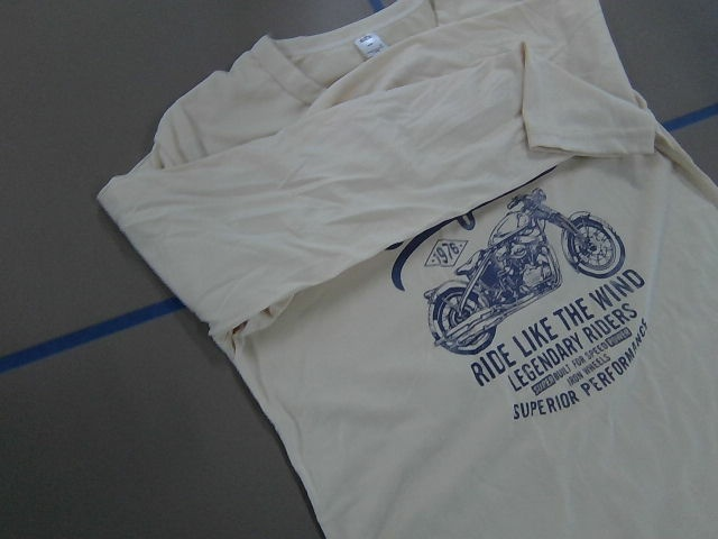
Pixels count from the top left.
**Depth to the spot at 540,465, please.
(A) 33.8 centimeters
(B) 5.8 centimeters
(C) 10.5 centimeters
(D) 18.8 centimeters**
A

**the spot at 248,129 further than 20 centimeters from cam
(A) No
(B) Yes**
B

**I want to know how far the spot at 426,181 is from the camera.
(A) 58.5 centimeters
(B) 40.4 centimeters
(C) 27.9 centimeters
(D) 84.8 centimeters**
B

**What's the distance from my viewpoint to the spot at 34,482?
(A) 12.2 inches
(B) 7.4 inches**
A

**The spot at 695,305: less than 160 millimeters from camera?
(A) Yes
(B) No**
B

